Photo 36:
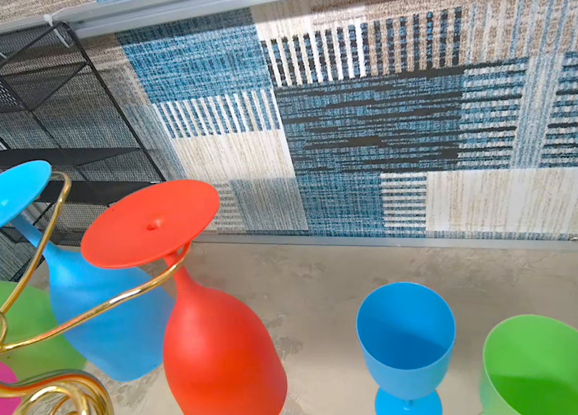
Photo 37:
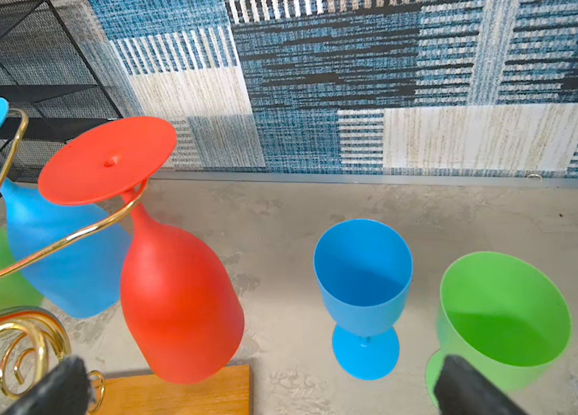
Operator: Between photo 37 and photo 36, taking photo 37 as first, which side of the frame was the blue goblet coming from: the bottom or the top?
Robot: The top.
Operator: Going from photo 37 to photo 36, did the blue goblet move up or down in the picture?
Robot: Down.
